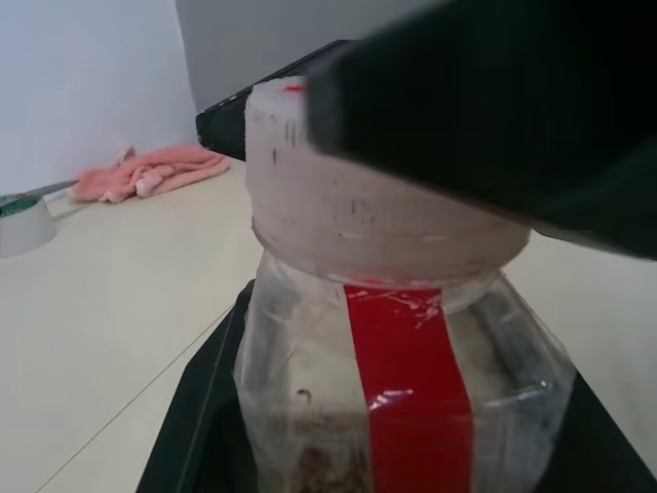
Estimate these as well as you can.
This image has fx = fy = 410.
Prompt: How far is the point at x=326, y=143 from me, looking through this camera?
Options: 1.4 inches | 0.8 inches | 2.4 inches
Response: 2.4 inches

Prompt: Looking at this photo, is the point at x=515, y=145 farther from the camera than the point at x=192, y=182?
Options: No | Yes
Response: No

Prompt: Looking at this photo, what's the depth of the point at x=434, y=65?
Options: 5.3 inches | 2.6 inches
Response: 2.6 inches

